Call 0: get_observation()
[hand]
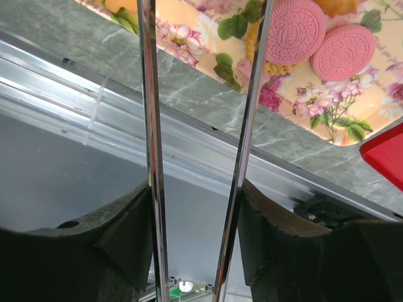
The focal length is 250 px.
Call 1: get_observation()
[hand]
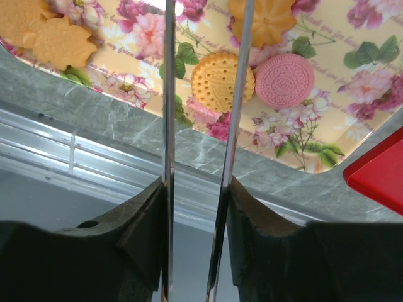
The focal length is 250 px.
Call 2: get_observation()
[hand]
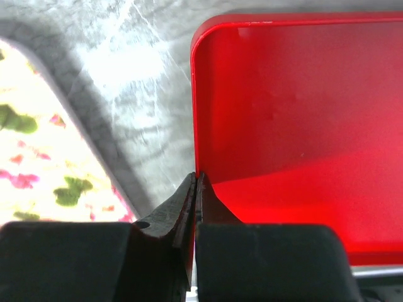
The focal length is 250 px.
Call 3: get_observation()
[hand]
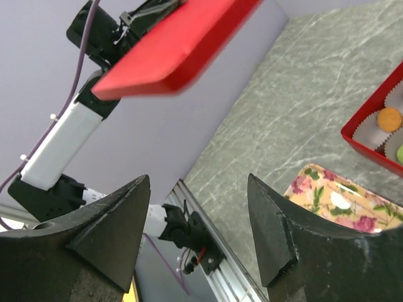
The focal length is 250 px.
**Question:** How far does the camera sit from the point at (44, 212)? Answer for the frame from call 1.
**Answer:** 13.1 inches

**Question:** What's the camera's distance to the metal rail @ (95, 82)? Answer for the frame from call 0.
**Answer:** 8.9 inches

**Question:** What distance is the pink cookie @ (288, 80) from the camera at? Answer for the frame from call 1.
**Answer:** 7.3 inches

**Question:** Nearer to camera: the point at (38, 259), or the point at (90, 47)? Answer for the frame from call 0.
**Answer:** the point at (38, 259)

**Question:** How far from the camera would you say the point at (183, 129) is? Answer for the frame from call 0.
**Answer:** 10.5 inches

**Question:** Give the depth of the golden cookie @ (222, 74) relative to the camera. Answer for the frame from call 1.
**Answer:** 7.1 inches

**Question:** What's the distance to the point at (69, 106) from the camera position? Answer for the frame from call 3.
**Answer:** 16.1 inches

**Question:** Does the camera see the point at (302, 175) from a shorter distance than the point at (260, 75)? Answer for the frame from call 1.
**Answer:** no

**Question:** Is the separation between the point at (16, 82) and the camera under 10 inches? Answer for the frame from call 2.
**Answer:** yes

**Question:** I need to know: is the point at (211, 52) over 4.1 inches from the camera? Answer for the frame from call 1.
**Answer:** yes

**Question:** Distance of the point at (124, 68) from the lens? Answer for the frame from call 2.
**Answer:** 4.6 inches

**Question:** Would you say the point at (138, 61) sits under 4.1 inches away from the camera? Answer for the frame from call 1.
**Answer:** no

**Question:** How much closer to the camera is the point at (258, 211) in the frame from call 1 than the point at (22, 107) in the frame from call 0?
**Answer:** 6.3 inches

